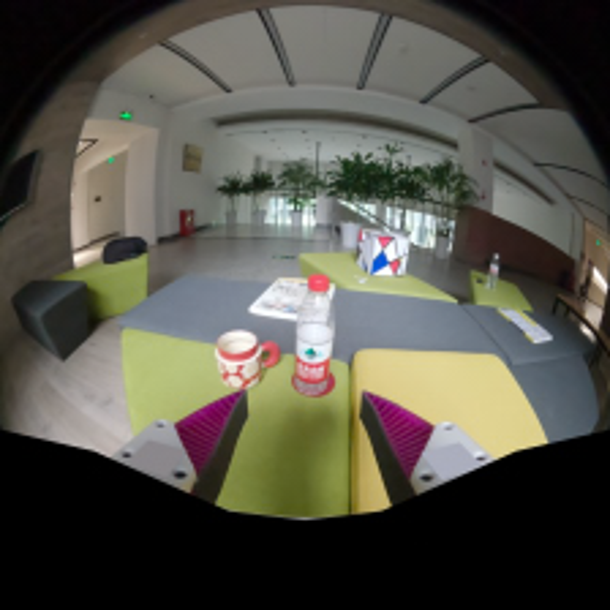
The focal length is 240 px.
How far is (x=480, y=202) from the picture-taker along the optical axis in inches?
135.45

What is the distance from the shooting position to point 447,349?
59.5 cm

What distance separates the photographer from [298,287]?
93.1 cm

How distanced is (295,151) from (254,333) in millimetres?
9094

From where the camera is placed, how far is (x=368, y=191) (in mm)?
3423

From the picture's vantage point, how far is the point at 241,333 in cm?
47.4

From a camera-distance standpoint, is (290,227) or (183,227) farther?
(290,227)

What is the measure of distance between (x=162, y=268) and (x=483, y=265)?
5.80m

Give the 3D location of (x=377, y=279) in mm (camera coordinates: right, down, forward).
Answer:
(348, -122, 1117)

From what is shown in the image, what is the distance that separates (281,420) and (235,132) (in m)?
7.32

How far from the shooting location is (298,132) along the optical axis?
568.3cm

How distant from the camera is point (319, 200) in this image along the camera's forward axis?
603.0 centimetres

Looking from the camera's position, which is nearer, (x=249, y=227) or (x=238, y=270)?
(x=238, y=270)

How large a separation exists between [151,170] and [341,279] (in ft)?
14.60

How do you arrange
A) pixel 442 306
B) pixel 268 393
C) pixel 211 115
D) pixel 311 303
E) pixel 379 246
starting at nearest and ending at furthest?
1. pixel 311 303
2. pixel 268 393
3. pixel 442 306
4. pixel 379 246
5. pixel 211 115

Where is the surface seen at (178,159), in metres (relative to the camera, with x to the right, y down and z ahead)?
(-2.619, -2.990, 3.687)

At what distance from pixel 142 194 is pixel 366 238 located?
4.50 m

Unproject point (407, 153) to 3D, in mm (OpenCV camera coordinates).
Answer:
(3270, -4833, 5988)

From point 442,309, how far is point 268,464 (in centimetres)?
87.0

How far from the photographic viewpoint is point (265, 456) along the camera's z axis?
30.9 cm

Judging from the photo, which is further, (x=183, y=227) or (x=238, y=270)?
(x=183, y=227)

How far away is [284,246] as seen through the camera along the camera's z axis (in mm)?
3776

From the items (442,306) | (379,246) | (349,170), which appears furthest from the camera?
(349,170)
